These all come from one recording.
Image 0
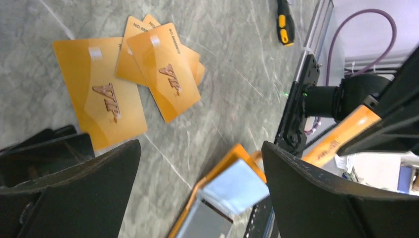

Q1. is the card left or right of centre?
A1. left

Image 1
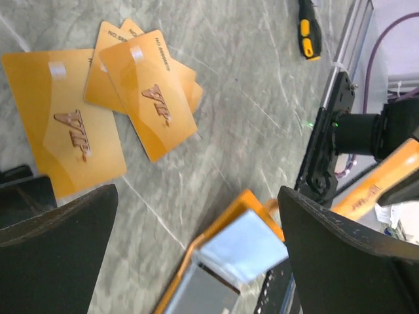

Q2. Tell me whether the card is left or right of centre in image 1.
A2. left

